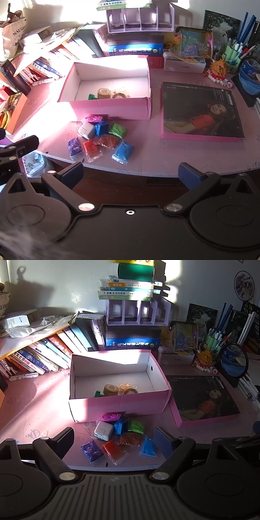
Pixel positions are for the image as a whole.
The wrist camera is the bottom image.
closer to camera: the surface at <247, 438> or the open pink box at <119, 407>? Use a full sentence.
The nearer to the camera, of the surface at <247, 438> and the open pink box at <119, 407>, is the surface at <247, 438>.
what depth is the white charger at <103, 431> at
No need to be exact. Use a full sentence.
The image puts the white charger at <103, 431> at a depth of 414 mm.
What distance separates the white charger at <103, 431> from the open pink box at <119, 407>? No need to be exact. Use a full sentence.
Measured point to point, the white charger at <103, 431> and the open pink box at <119, 407> are 79 mm apart.
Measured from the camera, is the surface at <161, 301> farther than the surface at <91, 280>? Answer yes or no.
yes
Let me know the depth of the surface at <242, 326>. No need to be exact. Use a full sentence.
The surface at <242, 326> has a depth from the camera of 701 mm.
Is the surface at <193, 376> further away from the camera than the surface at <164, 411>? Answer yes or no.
yes
